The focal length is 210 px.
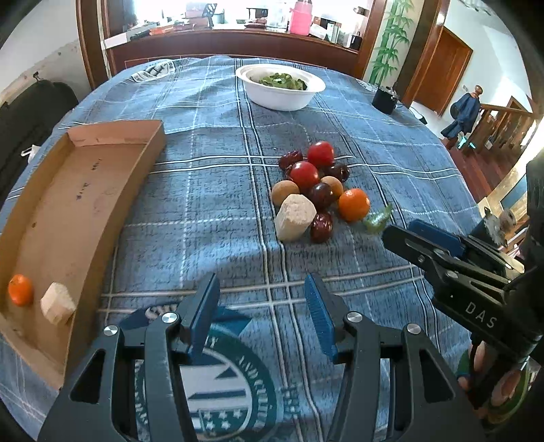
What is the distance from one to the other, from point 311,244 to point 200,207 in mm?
110

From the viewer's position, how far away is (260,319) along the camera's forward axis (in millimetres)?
148

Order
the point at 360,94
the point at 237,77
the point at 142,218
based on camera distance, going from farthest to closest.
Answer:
the point at 360,94
the point at 237,77
the point at 142,218

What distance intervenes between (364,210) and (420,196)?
0.485 ft

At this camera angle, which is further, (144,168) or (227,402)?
(144,168)

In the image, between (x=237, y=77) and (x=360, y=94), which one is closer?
(x=237, y=77)

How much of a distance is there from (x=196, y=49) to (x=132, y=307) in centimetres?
89.6

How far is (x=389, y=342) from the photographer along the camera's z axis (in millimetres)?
58

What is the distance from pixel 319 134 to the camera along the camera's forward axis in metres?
0.288

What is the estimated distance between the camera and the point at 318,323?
8.5 centimetres

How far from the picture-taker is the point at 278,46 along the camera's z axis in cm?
56.4

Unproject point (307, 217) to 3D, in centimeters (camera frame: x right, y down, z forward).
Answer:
(3.8, -0.5, 16.9)

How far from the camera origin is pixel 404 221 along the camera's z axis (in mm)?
210

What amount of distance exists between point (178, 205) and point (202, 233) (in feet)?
0.136

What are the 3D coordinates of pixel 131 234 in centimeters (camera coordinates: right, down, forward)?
(-12.5, 1.0, 17.3)

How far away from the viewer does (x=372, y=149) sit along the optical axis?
288 mm

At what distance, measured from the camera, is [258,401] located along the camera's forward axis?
11.3cm

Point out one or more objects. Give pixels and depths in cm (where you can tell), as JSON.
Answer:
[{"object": "small orange fruit", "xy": [20, 290]}, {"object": "pale beige chunk", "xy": [294, 217], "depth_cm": 16.7}, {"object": "brown cardboard tray", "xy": [112, 190], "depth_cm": 19.4}, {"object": "white bowl", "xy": [279, 95], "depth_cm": 26.9}, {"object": "blue cloth", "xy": [211, 190], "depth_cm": 21.0}]
